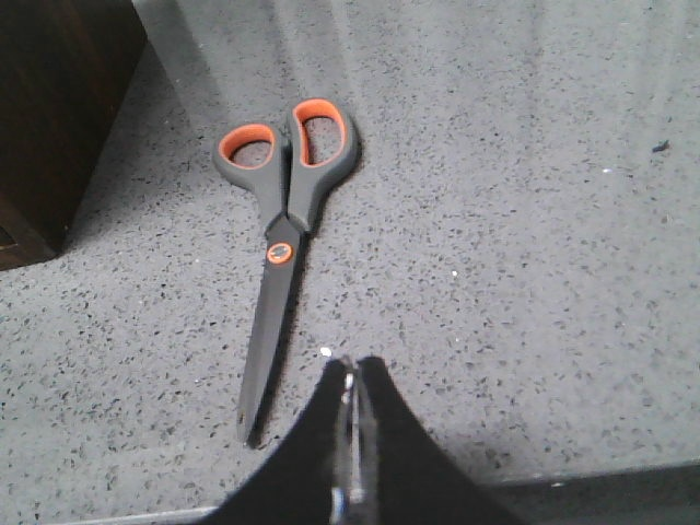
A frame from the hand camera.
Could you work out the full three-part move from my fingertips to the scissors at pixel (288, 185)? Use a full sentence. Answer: In the tool frame, the scissors at pixel (288, 185) is offset from the fingertips by 0.031 m to the left, 0.008 m up and 0.164 m forward.
